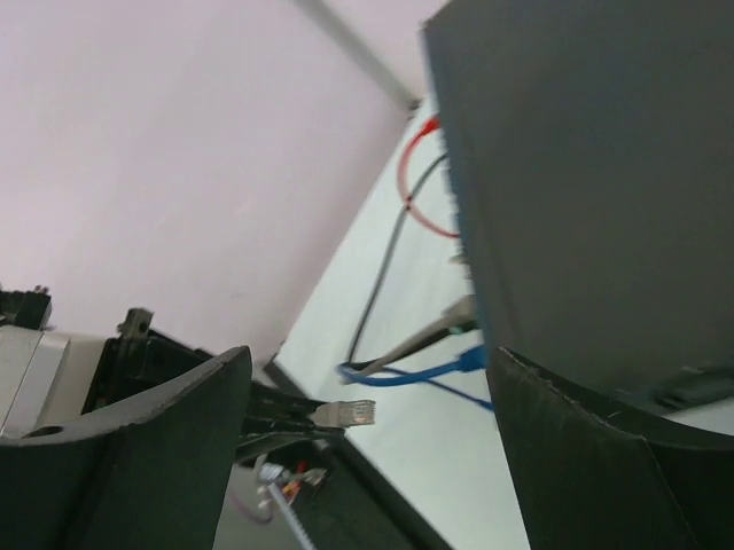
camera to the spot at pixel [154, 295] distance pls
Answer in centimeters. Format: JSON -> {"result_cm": 87.5}
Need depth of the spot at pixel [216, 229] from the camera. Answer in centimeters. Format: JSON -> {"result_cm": 91.2}
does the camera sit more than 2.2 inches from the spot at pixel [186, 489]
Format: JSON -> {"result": true}
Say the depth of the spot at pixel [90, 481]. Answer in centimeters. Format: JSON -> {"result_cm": 6.7}
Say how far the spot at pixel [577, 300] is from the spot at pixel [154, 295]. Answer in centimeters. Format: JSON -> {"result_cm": 85.1}
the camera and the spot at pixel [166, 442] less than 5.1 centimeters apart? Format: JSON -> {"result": false}
